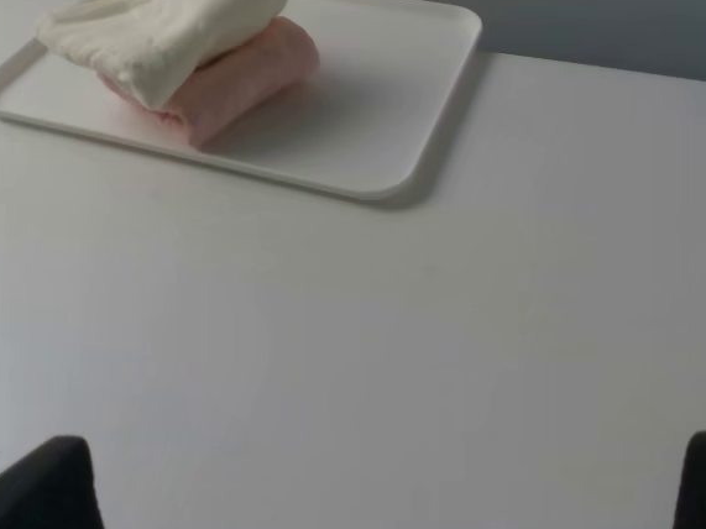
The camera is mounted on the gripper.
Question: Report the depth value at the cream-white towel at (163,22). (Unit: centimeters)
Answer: Somewhere near 55.1cm.

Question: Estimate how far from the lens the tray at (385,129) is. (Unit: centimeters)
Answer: Approximately 59.1cm.

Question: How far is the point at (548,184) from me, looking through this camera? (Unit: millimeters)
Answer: Around 533mm.

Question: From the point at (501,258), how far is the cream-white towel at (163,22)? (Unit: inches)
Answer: About 11.7in, straight-line.

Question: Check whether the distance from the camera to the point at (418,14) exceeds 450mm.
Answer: yes

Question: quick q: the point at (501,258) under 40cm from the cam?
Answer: no

